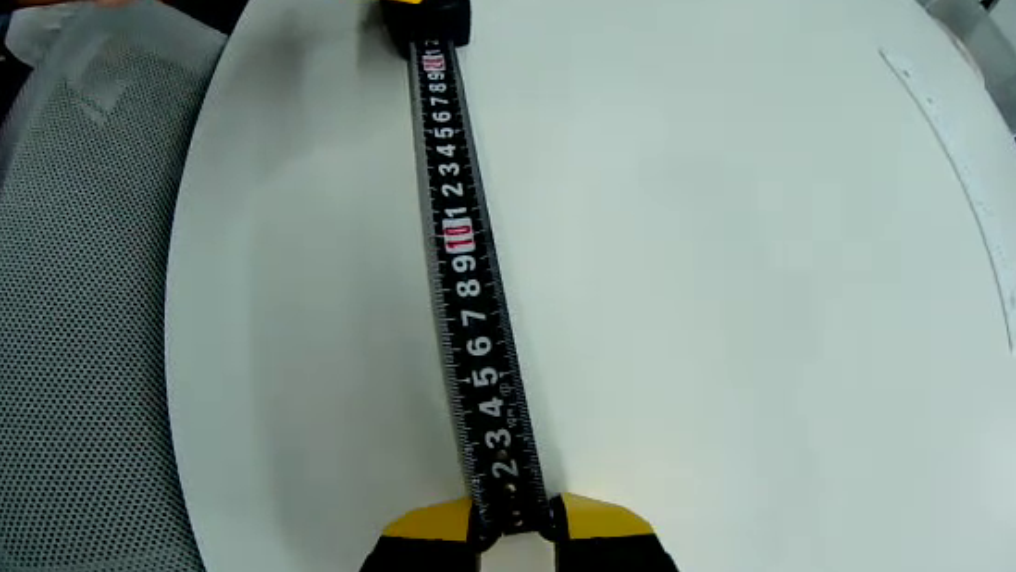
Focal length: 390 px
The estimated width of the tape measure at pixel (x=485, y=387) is 2.3cm.
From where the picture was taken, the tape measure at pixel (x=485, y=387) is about 11.9cm away.
